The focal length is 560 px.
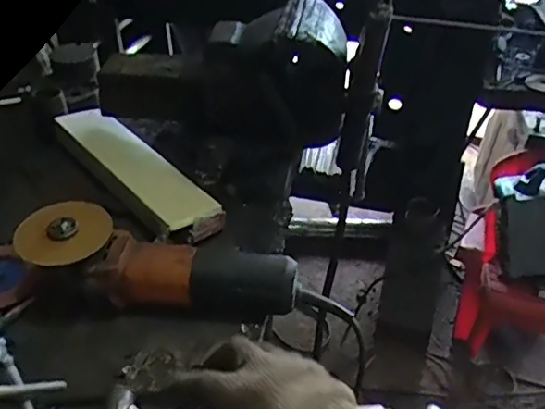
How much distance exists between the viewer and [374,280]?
1735 mm

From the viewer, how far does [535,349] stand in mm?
1557

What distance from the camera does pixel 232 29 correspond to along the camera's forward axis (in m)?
0.71

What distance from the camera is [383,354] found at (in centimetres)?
152.9

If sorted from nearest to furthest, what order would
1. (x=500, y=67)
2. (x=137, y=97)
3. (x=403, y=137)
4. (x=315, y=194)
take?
(x=137, y=97) < (x=500, y=67) < (x=403, y=137) < (x=315, y=194)

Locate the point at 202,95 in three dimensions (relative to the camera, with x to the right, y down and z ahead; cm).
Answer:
(-9.0, -13.9, 71.3)

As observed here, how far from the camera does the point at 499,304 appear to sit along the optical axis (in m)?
1.52

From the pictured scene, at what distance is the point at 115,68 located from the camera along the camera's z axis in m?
0.73

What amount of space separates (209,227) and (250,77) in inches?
7.56

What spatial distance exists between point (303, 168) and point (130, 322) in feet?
3.49

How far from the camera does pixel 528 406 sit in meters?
1.50

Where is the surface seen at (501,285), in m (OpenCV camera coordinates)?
(0.614, 0.218, 1.504)

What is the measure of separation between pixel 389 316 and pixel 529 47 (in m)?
0.80

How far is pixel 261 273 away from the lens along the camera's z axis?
566 mm

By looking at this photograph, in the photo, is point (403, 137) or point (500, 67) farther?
point (403, 137)

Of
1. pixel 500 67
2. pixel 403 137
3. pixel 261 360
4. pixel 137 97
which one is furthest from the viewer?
pixel 403 137

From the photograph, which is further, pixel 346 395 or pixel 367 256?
pixel 367 256

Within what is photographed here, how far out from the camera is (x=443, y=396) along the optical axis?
1537 millimetres

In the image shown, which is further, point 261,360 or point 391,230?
point 391,230

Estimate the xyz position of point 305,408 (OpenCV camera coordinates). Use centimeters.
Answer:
(2.2, 13.4, 36.6)

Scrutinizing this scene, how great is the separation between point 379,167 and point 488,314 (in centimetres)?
51.4

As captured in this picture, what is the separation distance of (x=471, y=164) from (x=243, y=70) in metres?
1.69
